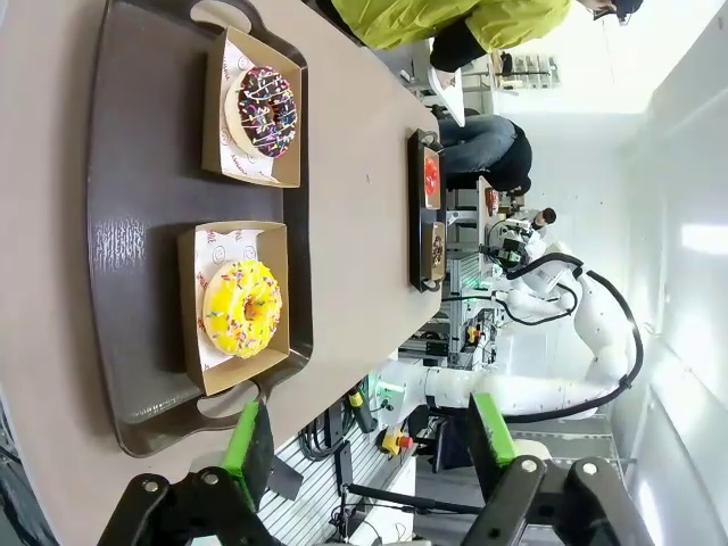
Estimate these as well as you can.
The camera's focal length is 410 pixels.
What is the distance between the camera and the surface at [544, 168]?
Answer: About 454.6 centimetres
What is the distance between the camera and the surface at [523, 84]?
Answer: About 434.7 centimetres
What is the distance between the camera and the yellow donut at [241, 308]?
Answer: About 36.2 centimetres
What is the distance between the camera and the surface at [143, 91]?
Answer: About 28.2 centimetres
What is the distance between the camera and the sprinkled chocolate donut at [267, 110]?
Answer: About 36.8 centimetres
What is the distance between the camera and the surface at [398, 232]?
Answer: About 86.7 centimetres
